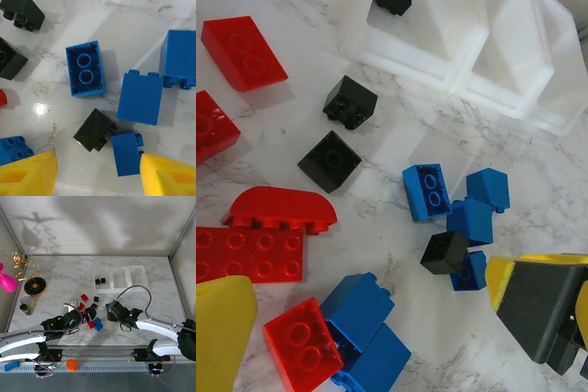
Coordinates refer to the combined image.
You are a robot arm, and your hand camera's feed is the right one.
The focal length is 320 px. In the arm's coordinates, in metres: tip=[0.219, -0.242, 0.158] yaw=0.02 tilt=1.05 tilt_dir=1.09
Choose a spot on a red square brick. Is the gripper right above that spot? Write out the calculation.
Red square brick: at (304, 343)
Where the gripper would land: (268, 299)
Error right in the picture ~ 0.018 m
Error up in the picture ~ -0.024 m
Picture right, in the arm's axes = (cos(yaw), sin(yaw)) = (cos(0.02), sin(0.02)) = (1.000, 0.020)
Picture up, in the arm's axes = (-sin(yaw), cos(yaw)) = (-0.020, 1.000)
Move = error right * picture right + error up * picture up = 0.018 * (1.000, 0.020) + (-0.024) * (-0.020, 1.000) = (0.018, -0.024) m
Target = tip + move = (0.219, -0.242) + (0.018, -0.024) = (0.237, -0.266) m
Distance to move = sqrt(0.018**2 + (-0.024)**2) = 0.030 m
Lined up (within 0.02 m)? 0.030 >= 0.02, so no
